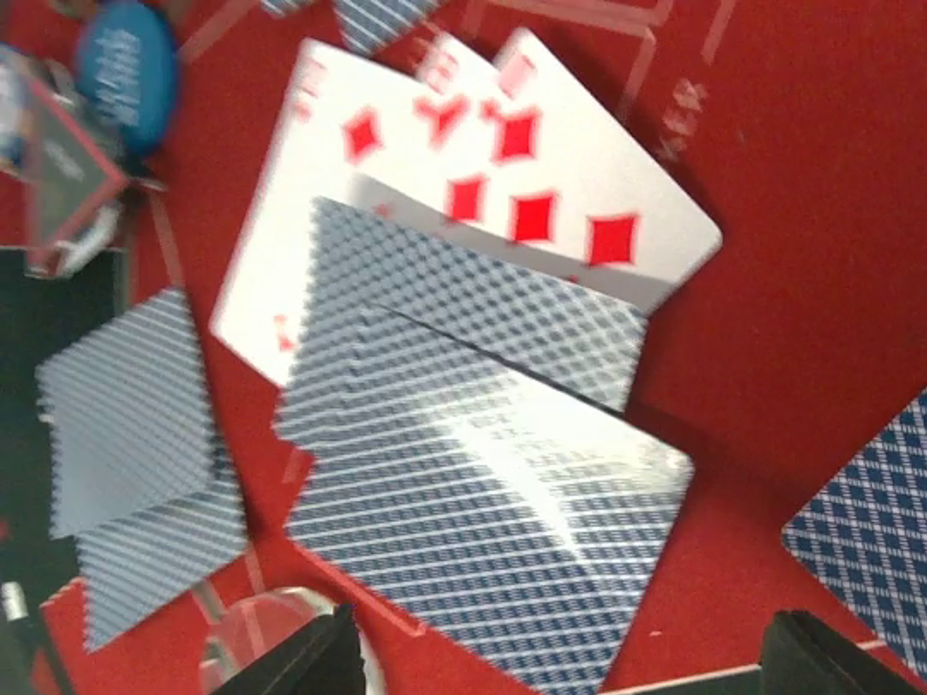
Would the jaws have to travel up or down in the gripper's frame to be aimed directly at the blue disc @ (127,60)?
up
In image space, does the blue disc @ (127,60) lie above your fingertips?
yes
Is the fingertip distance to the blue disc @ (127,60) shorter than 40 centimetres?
yes
